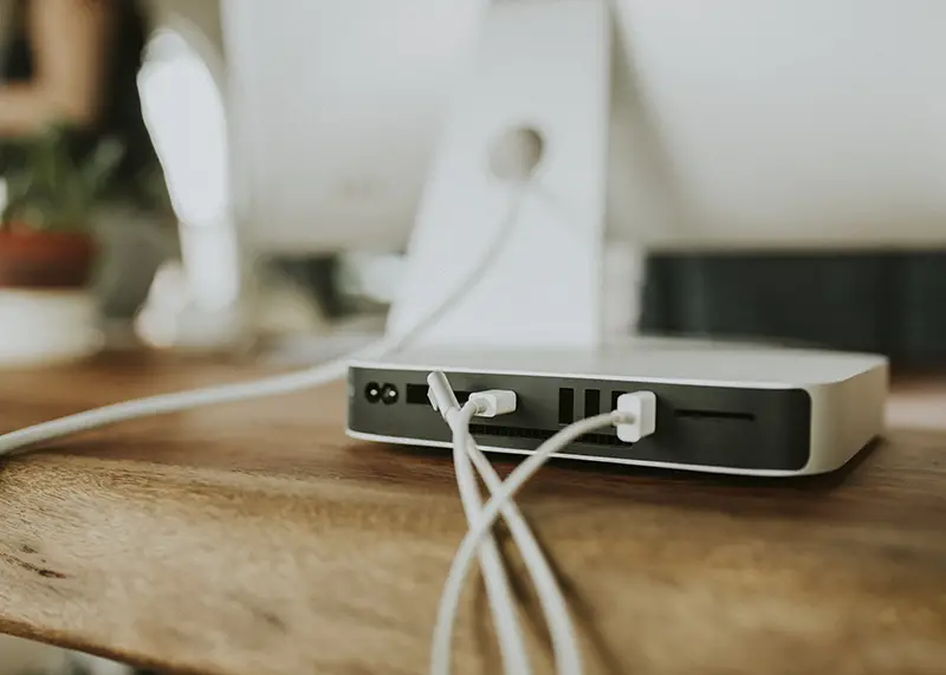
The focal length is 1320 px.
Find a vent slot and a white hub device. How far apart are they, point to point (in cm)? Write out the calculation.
Vent slot: at (542, 435), depth: about 55.1 cm
White hub device: at (684, 387), depth: about 52.7 cm
Gap in the image plane: about 5.9 cm
Depth gap = 55.1 - 52.7 = 2.4 cm
Straight-line distance = sqrt(gap in the image plane^2 + depth gap^2) = sqrt(5.9^2 + 2.4^2) = 6.4 cm
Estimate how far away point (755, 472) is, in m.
0.522
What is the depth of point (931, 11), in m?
0.670
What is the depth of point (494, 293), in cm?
74.5
